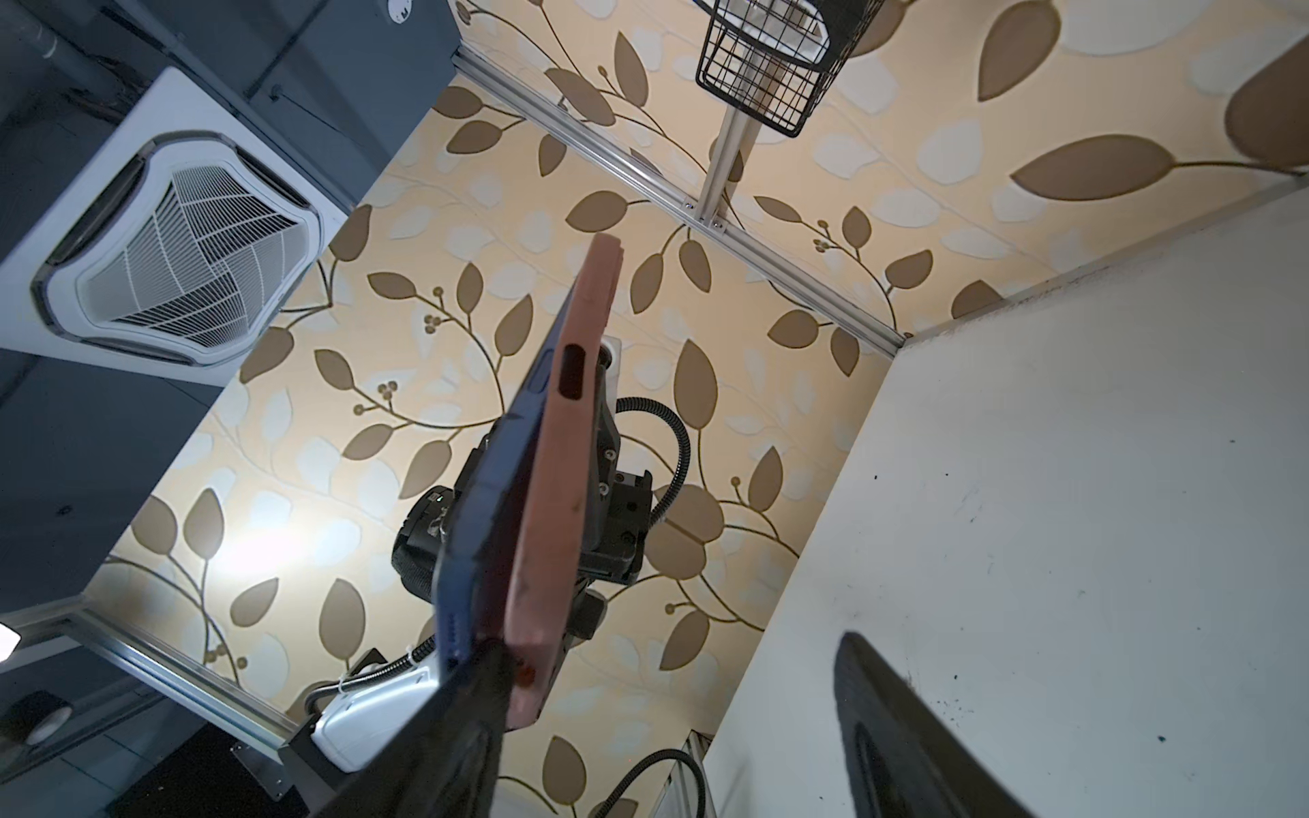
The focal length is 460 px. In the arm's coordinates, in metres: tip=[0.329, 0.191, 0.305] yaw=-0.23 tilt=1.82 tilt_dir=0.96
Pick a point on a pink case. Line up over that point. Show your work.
Pink case: at (560, 461)
Where the gripper would land: below the picture
Gap right in the picture ≈ 0.020 m
Gap up in the picture ≈ 0.004 m
Picture right, in the arm's axes = (cos(yaw), sin(yaw)) = (cos(-0.23), sin(-0.23)) = (0.974, -0.228)
Picture up, in the arm's axes = (-sin(yaw), cos(yaw)) = (0.228, 0.974)
Move = gap right · picture right + gap up · picture up = 0.020 · (0.974, -0.228) + 0.004 · (0.228, 0.974) = (0.020, -0.001) m
Target = tip + move = (0.329, 0.191) + (0.020, -0.001) = (0.349, 0.190) m
Distance to move = √(0.020² + (-0.001)²) = 0.02002 m
Lined up before moving (within 0.02 m)? 0.02002 ≥ 0.02, so no
